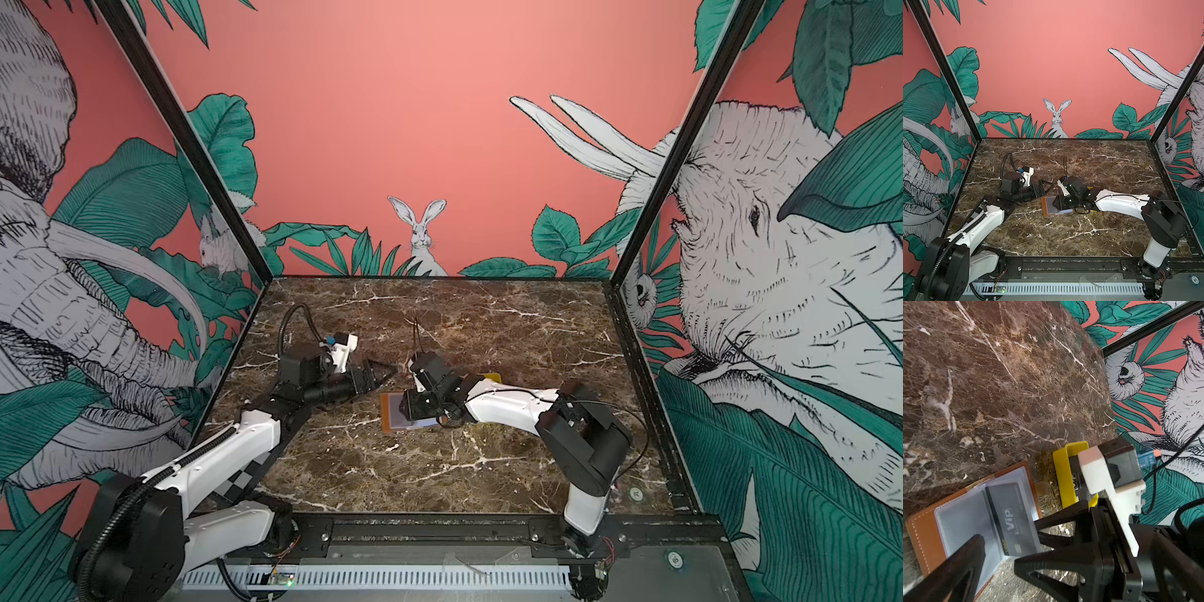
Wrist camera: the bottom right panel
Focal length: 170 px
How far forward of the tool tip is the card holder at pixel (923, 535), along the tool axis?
3.9 centimeters in the pointing direction.

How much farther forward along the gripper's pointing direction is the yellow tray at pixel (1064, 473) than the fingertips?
Around 19.8 centimeters to go.

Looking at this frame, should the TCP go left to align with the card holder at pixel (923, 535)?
Yes

